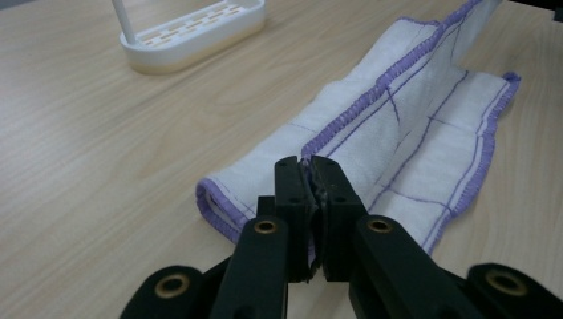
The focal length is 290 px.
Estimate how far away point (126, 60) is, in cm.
28.4
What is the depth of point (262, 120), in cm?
23.1
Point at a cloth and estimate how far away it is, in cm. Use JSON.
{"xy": [400, 121], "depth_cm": 18.6}
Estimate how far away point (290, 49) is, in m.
0.306
